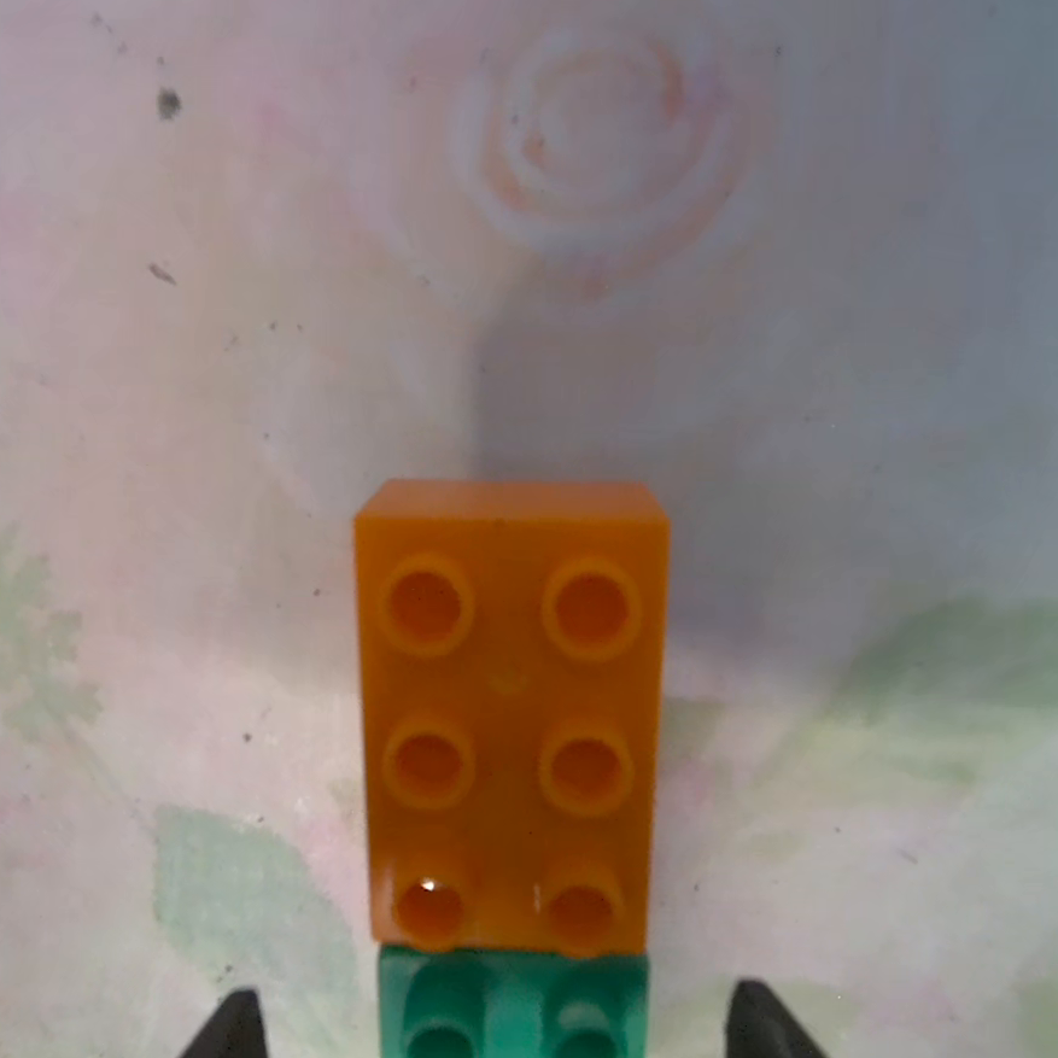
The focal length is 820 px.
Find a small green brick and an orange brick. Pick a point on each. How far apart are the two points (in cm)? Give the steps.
Small green brick: at (516, 1034), depth ≈ 9.5 cm
Orange brick: at (508, 577), depth ≈ 8.3 cm
Gap across the image ≈ 5.0 cm
Depth gap = 9.5 - 8.3 = 1.2 cm
Total distance = √(gap across the image² + depth gap²) = √(5.0² + 1.2²) = 5.1 cm
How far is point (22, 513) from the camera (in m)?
0.126
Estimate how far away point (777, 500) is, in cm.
11.8
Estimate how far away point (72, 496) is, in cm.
12.5
